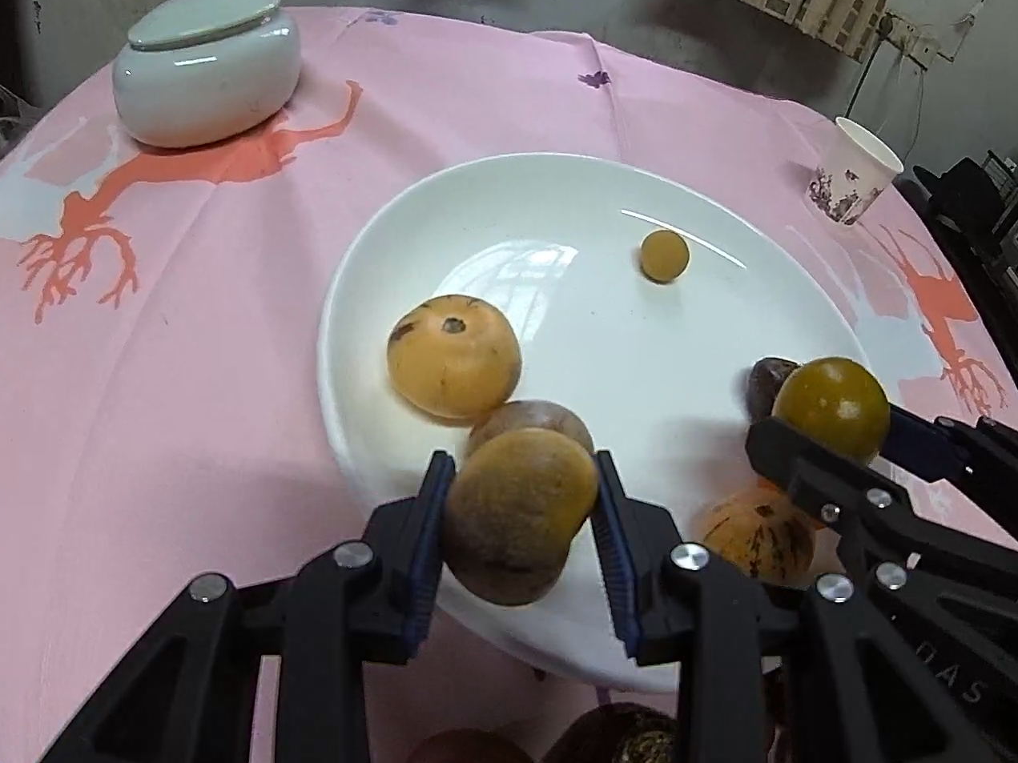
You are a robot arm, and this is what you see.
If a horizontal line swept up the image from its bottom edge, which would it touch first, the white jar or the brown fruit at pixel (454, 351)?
the brown fruit
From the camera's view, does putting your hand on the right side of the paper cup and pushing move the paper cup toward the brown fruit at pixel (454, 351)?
yes
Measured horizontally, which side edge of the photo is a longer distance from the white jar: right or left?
right
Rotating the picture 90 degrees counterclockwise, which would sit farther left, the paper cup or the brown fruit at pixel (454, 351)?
the paper cup
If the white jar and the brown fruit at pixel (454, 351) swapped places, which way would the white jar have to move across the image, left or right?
right
